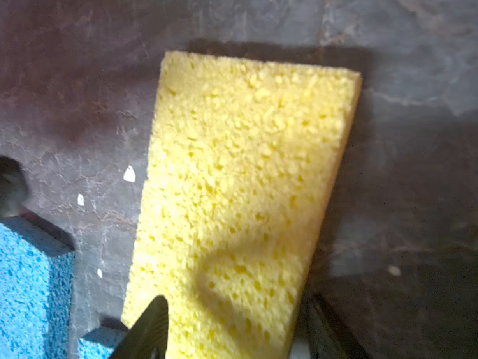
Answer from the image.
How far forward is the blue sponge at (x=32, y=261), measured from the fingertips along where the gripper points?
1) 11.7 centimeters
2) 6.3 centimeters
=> 2)
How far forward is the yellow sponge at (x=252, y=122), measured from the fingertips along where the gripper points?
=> 2.4 centimeters
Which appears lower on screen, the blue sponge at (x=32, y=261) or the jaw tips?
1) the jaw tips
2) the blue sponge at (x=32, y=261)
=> 1)
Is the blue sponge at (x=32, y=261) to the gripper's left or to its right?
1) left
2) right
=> 1)
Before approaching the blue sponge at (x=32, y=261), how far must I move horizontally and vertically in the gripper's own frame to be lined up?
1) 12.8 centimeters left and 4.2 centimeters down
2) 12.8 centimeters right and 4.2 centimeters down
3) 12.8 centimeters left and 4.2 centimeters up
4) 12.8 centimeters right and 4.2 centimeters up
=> 1)
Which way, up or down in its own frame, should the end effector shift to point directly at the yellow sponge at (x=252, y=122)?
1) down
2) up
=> 2)
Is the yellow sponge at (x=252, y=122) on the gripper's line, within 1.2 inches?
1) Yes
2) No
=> 2)
